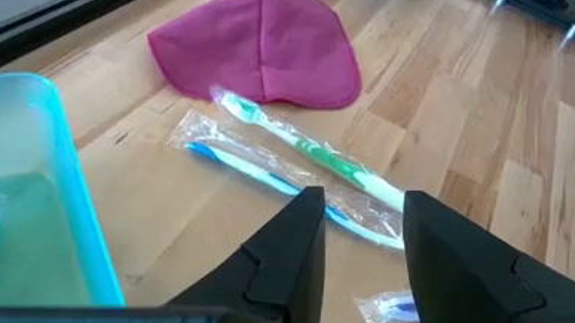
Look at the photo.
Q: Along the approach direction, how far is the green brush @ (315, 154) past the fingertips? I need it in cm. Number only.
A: 23.1
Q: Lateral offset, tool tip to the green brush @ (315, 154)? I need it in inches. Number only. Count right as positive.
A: -0.6
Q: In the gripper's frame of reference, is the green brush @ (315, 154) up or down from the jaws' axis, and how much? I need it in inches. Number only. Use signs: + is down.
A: 3.1
